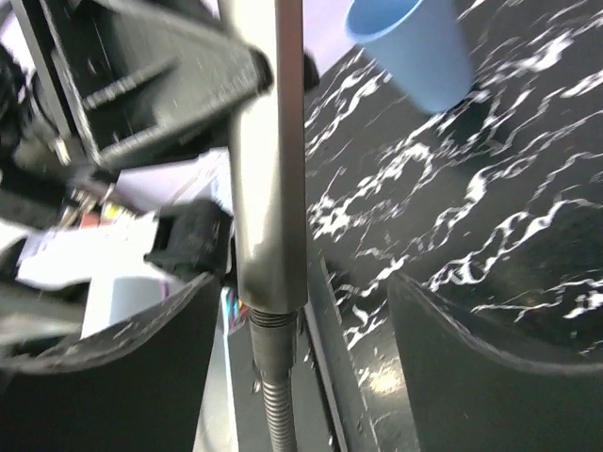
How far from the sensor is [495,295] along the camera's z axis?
0.943 ft

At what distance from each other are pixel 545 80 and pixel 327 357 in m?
0.327

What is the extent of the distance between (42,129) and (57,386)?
194 mm

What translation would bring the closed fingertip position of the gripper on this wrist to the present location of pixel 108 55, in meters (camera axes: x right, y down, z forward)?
(-0.080, -0.092, 0.002)

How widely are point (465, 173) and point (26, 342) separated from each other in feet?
8.587

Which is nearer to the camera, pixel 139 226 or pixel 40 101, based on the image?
pixel 40 101

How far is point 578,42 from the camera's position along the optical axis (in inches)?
12.55

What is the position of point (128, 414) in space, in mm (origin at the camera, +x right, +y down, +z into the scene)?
(-34, 35, 70)

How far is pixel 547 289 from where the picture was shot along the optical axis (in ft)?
0.871

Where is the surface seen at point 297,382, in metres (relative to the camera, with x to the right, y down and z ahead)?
(-0.008, 0.156, 0.376)

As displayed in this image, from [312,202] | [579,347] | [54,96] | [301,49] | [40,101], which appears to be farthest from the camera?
[312,202]

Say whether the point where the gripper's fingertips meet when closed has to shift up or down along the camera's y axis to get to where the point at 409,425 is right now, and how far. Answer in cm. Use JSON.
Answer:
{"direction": "down", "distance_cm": 3.8}

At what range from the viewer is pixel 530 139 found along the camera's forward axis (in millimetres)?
315

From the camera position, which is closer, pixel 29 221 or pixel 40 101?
pixel 40 101

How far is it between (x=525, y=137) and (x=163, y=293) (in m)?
0.565

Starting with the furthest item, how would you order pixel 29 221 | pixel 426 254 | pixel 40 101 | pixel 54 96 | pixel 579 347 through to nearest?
pixel 426 254
pixel 29 221
pixel 579 347
pixel 40 101
pixel 54 96

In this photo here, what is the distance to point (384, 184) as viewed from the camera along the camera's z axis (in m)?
0.401

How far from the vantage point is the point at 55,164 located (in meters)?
0.221

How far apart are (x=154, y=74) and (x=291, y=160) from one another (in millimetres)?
61

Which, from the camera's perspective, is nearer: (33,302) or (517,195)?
(517,195)

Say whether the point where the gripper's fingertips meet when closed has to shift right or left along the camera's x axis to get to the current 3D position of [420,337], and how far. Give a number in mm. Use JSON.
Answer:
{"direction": "right", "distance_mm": 32}

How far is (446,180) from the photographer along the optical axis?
0.354m

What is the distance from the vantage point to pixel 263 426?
1.245ft

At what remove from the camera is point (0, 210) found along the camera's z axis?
24.7 centimetres

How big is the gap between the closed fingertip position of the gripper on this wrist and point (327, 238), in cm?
27.9

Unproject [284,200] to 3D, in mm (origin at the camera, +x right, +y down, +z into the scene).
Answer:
(-7, -11, 131)

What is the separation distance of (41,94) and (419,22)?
0.267m
